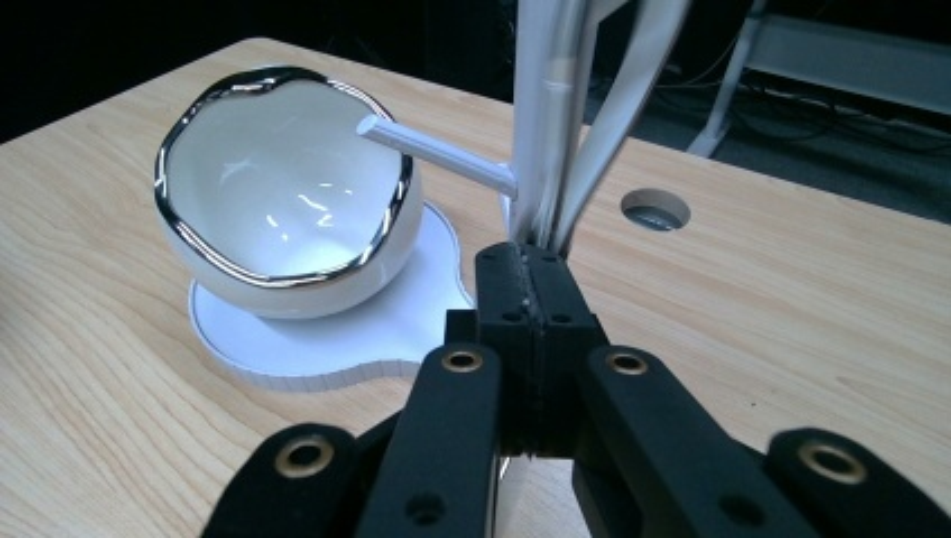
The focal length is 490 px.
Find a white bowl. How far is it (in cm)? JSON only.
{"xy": [288, 198], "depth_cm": 29.9}
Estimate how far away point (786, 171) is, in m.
1.40
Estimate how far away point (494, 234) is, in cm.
34.8
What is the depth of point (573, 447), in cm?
8.3
